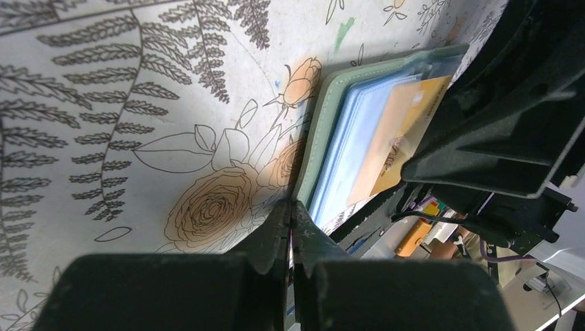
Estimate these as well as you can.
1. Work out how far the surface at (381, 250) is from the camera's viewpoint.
21.5 inches
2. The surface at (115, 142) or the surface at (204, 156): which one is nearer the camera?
The surface at (115, 142)
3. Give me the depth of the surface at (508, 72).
7.0 inches
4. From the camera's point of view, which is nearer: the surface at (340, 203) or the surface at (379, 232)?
The surface at (340, 203)
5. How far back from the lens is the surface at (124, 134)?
2.7 inches
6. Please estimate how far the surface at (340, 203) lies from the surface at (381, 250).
16.0 inches
